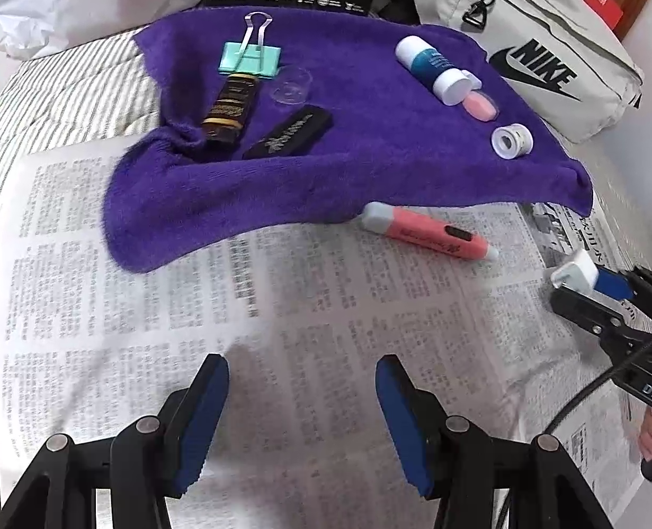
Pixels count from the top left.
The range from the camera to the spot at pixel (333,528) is 9.9 cm.
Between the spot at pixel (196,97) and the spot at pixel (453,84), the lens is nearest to the spot at pixel (196,97).
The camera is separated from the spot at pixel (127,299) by 12.7 cm.
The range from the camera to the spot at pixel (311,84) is 22.3 cm.
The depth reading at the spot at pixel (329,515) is 10.2 cm.
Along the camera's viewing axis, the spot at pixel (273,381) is 12.7 cm out.
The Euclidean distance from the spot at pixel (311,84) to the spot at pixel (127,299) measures 19.9 cm.
